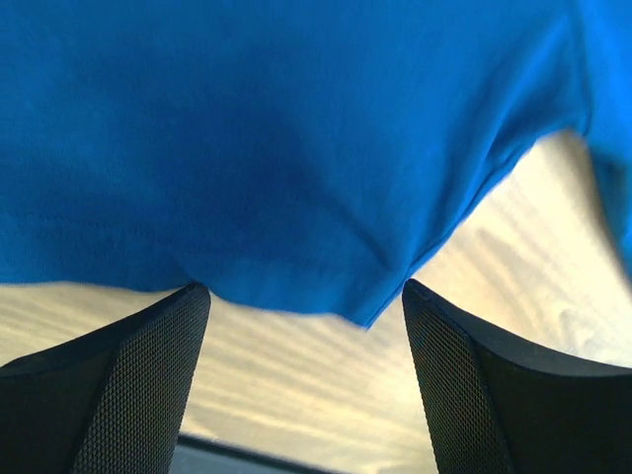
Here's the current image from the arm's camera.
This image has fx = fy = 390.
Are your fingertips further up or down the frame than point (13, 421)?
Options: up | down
up
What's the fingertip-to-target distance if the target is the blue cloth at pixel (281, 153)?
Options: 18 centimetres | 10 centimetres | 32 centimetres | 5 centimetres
5 centimetres
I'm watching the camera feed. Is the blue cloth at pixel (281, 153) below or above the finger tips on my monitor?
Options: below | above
above
